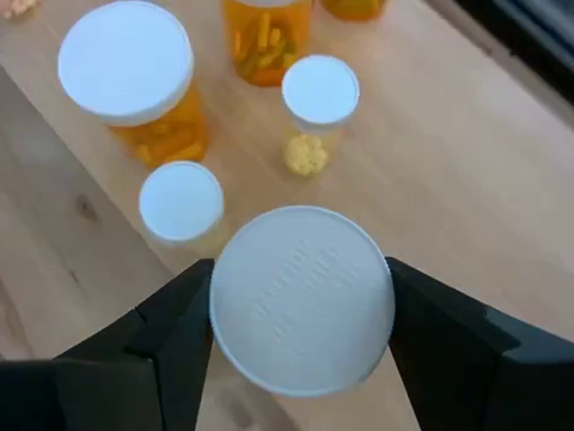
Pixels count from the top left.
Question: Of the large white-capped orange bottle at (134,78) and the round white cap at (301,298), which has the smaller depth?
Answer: round white cap

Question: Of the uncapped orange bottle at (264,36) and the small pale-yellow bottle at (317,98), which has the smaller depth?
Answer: small pale-yellow bottle

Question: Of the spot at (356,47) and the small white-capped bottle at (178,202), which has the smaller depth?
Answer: small white-capped bottle at (178,202)

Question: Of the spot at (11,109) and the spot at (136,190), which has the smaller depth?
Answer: spot at (136,190)

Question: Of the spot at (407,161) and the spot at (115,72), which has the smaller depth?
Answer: spot at (115,72)

